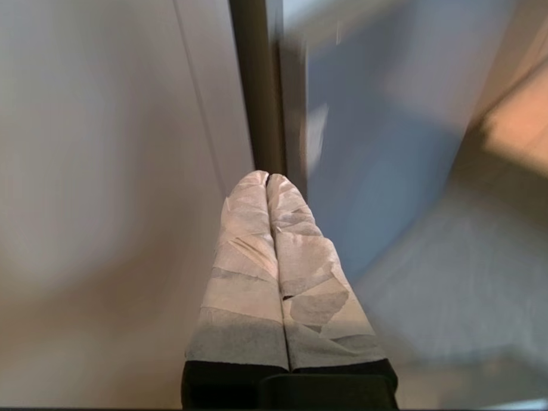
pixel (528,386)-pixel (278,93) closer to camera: Pixel (278,93)
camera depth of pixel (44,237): 0.387 meters
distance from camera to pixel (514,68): 1.290 meters
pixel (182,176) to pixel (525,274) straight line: 0.979 meters
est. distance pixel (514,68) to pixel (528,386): 0.926 meters
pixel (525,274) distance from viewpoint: 1.074 meters
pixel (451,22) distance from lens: 0.643 meters
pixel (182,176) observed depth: 0.501 meters
